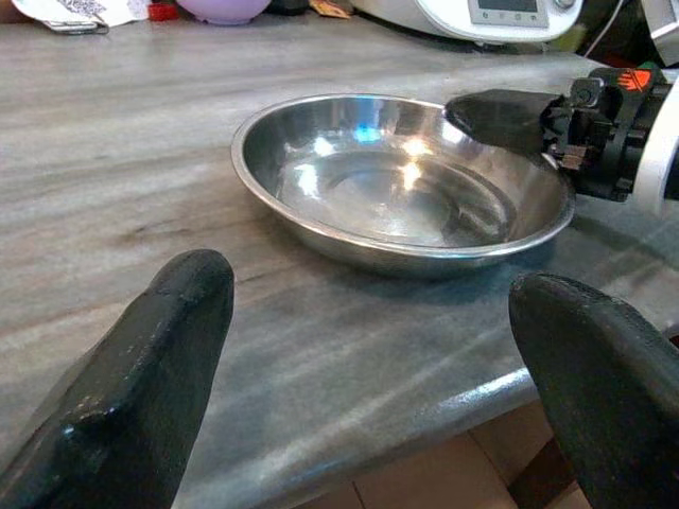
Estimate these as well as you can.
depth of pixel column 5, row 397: 122 millimeters
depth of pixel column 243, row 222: 198 millimeters
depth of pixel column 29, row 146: 235 millimeters
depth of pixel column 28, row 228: 180 millimeters
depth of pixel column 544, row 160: 218 millimeters
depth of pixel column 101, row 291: 157 millimeters
